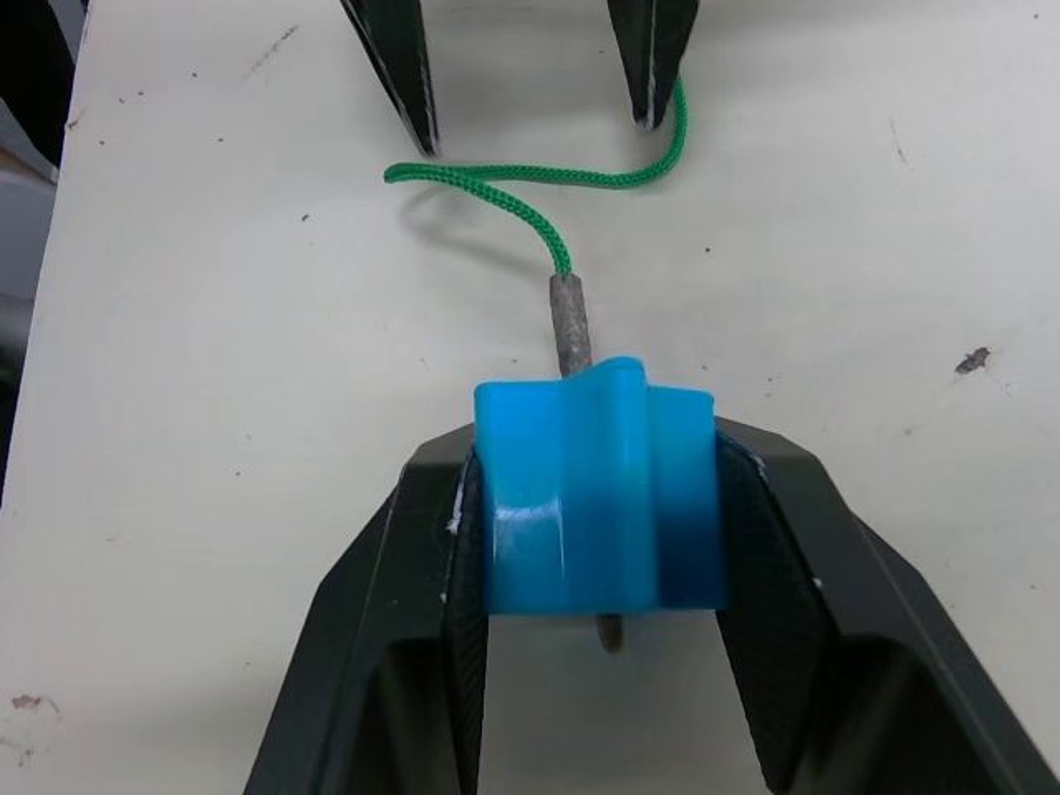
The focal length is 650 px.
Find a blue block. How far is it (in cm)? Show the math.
Position in the image: (597, 491)
Edges: (591, 366), (606, 614)
Apparent span = √((606 - 591)² + (614 - 366)²) = 248 px
Actual span ≈ 3.0 cm
Distance = focal length × actual span / apparent span = 650 × 3.0 / 248 = 7.9 cm
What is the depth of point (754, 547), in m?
0.07
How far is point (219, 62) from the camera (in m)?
0.14
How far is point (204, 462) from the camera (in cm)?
10.5
